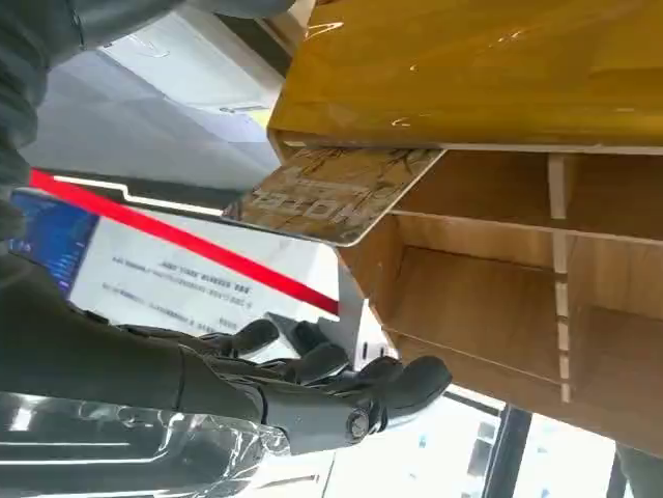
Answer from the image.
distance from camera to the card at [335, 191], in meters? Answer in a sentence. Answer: It's roughly 0.13 m from the lens.
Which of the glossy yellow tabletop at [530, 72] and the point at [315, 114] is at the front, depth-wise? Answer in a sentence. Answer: The glossy yellow tabletop at [530, 72] is closer to the camera.
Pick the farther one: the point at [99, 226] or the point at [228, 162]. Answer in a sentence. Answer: The point at [99, 226] is further away.
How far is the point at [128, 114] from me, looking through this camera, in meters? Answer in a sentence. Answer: Its depth is about 2.73 m.
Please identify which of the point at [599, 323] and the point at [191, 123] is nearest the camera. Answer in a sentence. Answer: The point at [599, 323] is closer to the camera.
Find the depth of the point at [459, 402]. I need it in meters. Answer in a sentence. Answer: The point at [459, 402] sits about 3.23 m away.
